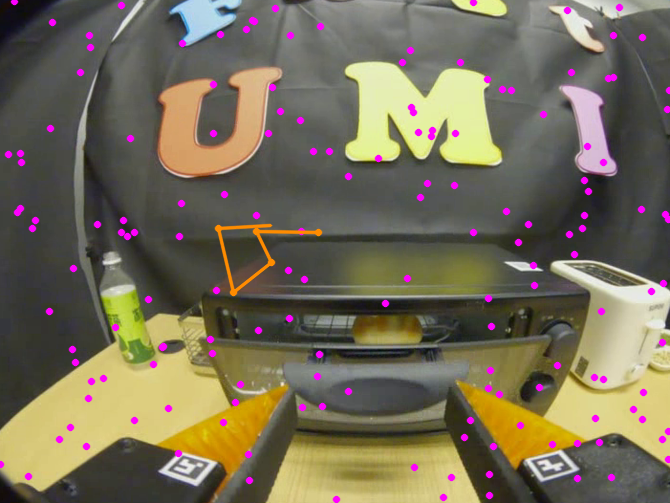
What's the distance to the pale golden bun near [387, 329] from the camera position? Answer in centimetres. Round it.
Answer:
Roughly 22 centimeters.
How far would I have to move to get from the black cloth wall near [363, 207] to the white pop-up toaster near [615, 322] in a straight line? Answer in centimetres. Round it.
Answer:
Roughly 49 centimeters.
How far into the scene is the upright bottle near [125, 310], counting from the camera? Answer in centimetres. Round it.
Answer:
Roughly 37 centimeters.
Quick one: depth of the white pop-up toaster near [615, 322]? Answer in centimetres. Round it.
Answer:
Roughly 25 centimeters.
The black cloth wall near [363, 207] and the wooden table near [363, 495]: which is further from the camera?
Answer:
The black cloth wall.
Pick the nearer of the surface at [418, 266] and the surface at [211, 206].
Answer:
The surface at [418, 266].
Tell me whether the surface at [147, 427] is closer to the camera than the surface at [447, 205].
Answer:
Yes.
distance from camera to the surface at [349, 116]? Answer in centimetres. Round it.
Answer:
Roughly 61 centimeters.
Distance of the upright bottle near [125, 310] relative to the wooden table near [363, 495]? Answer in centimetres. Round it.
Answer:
Roughly 41 centimeters.
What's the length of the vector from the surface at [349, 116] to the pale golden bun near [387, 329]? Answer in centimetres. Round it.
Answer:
Roughly 56 centimeters.
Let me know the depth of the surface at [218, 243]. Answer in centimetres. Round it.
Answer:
Roughly 63 centimeters.
